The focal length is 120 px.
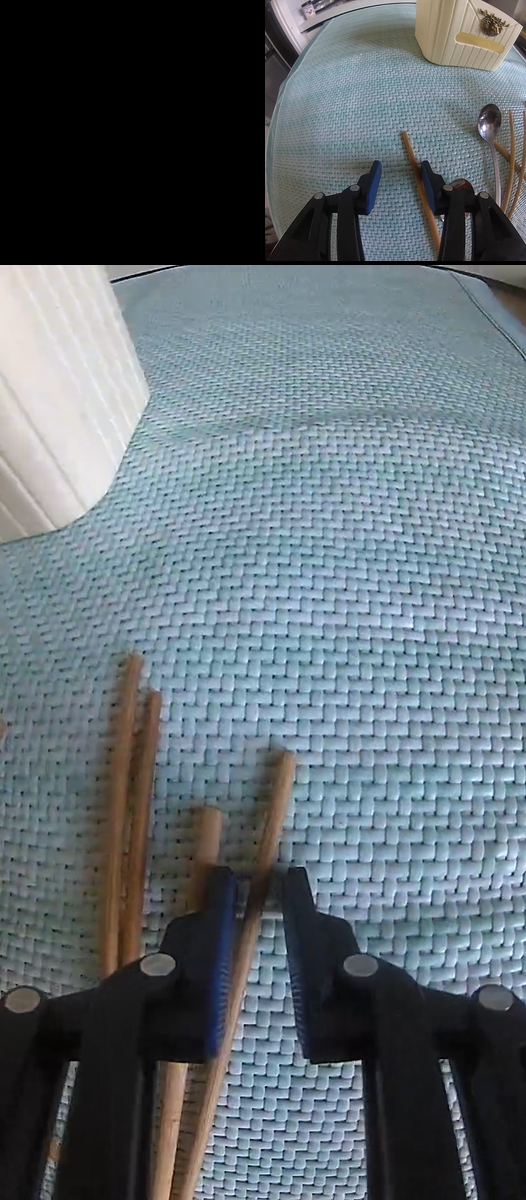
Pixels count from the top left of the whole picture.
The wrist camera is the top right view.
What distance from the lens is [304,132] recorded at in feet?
0.480

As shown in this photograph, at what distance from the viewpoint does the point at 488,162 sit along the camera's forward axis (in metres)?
0.116

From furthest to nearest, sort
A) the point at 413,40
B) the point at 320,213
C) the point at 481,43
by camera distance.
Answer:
the point at 413,40 > the point at 481,43 > the point at 320,213

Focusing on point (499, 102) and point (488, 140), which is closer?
point (488, 140)

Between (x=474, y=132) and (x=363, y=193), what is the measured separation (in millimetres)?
138

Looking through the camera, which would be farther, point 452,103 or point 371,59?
point 371,59

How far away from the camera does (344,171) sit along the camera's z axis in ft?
0.414

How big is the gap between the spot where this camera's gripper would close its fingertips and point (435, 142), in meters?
0.046

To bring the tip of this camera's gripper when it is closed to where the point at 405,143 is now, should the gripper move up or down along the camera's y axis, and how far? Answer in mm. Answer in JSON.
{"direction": "up", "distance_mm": 23}

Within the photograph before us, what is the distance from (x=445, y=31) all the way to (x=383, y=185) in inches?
7.80

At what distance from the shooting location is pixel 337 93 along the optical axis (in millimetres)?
163

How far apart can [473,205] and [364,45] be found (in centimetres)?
28.6

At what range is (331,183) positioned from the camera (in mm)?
122

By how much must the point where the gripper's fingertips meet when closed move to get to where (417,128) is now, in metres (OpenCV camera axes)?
(0.020, -0.040, 0.008)

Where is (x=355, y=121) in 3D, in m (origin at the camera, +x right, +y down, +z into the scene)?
(-0.048, -0.011, 0.145)

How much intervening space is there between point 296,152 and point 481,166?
24.9 centimetres

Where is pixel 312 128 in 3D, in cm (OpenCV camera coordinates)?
(-11.8, -0.4, 14.7)

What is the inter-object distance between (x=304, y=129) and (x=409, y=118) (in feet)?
0.498

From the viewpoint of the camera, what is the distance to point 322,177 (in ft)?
0.408

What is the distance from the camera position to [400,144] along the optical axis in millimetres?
133

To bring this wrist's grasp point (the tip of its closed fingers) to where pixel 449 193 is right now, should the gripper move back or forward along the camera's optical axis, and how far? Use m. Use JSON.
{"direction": "back", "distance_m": 0.061}

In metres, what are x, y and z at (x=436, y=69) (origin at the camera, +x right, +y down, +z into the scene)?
(0.062, -0.096, 0.168)

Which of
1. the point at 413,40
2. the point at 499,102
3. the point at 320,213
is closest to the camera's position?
the point at 320,213

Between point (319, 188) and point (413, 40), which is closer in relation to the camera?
point (319, 188)

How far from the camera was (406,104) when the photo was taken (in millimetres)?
149

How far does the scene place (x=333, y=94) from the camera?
163mm

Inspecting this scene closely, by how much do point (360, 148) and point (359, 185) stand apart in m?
0.056
